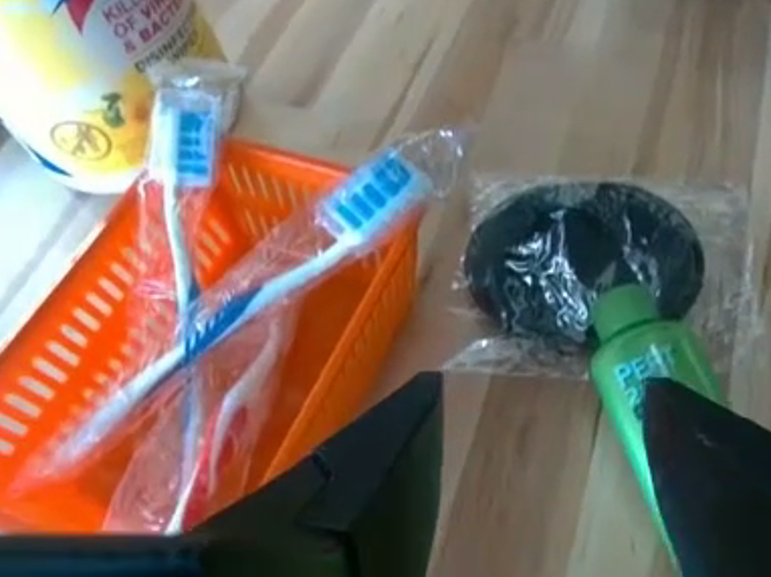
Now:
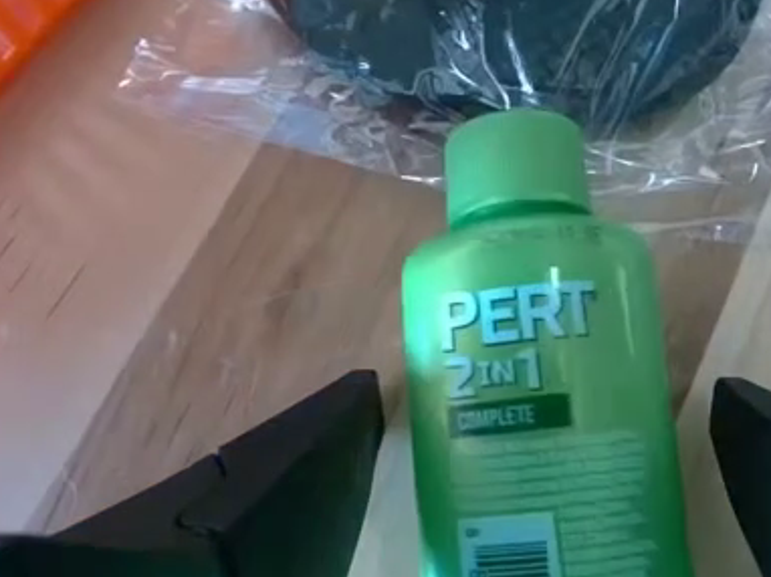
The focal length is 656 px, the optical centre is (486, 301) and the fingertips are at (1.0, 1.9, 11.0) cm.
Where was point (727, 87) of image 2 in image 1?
[701, 305]
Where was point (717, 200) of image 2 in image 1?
[711, 356]
